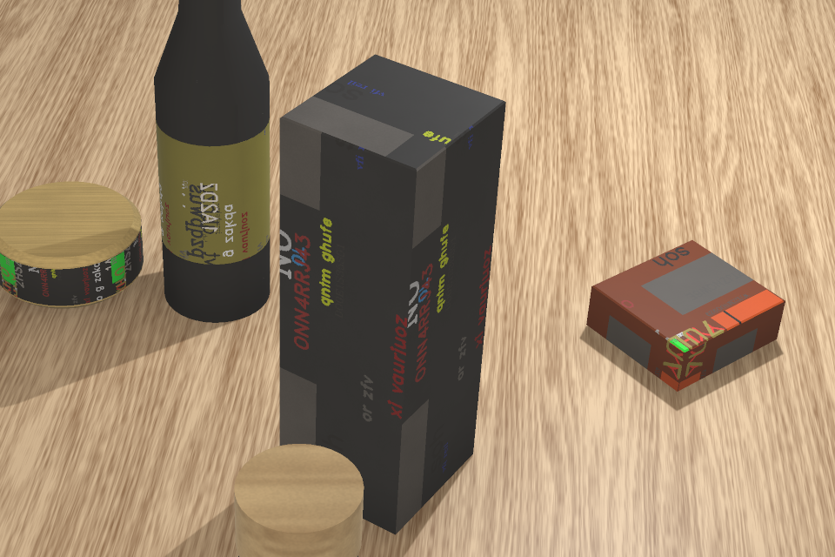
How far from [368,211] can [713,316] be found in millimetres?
277

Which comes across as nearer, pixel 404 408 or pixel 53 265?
pixel 404 408

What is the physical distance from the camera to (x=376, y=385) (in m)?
0.749

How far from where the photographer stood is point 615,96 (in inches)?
45.29

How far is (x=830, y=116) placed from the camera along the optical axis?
114.3 centimetres

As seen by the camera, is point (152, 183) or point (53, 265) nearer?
point (53, 265)

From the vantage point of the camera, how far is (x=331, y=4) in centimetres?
124.1

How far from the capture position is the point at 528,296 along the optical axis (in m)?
0.955

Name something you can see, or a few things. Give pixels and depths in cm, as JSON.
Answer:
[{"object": "can", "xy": [69, 244], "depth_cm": 91.4}]

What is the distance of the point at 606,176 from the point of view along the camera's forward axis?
106.5 centimetres

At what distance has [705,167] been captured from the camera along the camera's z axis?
1.080 meters

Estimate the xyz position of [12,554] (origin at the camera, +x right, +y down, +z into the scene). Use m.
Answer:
(-0.189, 0.129, 0.771)

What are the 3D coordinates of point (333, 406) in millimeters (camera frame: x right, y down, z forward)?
(-39, 60, 772)

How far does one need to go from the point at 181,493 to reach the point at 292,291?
13.1 centimetres

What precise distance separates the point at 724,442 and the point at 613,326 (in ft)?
0.314

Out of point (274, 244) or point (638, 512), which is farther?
point (274, 244)

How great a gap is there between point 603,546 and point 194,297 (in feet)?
0.887

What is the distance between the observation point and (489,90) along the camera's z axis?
1.148 m
